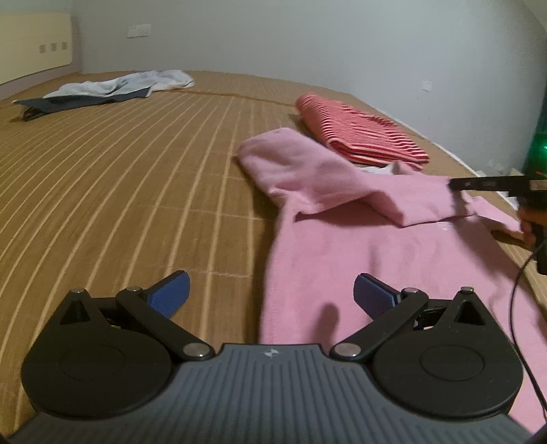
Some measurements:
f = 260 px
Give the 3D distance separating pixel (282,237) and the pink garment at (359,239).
0.079 metres.
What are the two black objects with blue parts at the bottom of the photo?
The gripper's fingers.
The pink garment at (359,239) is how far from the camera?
0.222 metres.
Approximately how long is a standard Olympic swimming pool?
A standard Olympic swimming pool is 50 metres long.
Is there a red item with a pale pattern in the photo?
Yes, there is.
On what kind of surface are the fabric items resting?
They are resting on a brown surface with lighter stripes.
